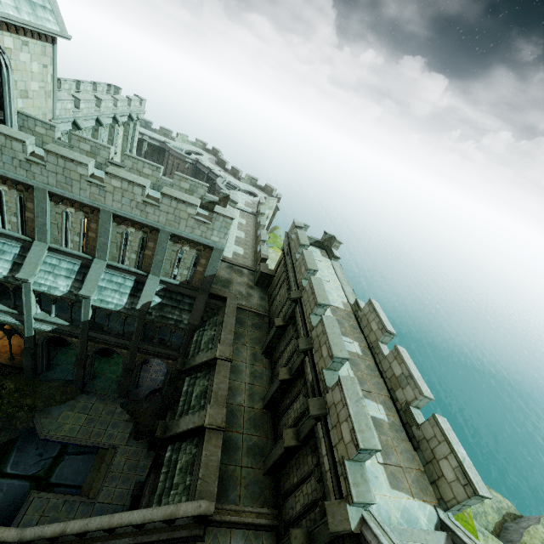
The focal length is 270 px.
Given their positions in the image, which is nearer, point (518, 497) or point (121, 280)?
point (121, 280)

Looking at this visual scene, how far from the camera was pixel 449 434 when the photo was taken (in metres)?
8.68

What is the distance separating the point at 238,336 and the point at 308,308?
6.00 metres

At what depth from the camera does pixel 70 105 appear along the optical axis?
1950cm

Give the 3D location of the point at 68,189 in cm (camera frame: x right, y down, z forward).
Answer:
(-1068, -430, 1427)

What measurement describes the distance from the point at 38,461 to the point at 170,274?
45.8ft

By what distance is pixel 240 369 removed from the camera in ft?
49.5

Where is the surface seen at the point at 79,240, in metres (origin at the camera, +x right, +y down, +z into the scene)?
(-11.35, -1.88, 16.03)

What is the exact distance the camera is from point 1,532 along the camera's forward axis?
925cm

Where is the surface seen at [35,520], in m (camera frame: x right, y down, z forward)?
(-12.74, 13.38, 14.64)

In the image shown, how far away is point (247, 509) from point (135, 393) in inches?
607

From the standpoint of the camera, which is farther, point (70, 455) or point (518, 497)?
point (518, 497)

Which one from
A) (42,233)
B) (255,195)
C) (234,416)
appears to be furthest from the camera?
(255,195)

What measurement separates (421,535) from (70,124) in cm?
2897

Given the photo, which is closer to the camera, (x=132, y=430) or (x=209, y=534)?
(x=209, y=534)

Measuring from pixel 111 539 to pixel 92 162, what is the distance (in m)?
15.9

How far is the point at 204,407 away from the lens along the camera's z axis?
12.9 meters

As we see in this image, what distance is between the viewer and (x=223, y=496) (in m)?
10.1

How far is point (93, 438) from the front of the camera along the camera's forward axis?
18531 millimetres

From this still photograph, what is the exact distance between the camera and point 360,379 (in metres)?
11.2

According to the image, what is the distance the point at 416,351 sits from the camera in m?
71.9

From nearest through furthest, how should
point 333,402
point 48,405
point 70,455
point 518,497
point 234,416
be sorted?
1. point 333,402
2. point 234,416
3. point 70,455
4. point 48,405
5. point 518,497

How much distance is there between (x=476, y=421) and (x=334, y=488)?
214ft
